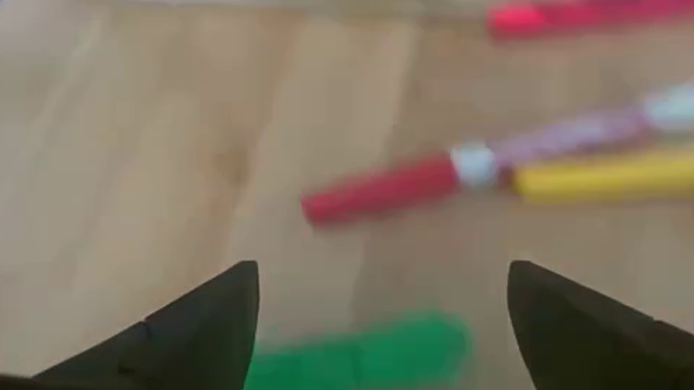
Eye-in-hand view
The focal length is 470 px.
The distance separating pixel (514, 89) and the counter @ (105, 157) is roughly 13.8 centimetres.
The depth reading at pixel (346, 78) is 15.9 centimetres.
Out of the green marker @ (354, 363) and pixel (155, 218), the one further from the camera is pixel (155, 218).
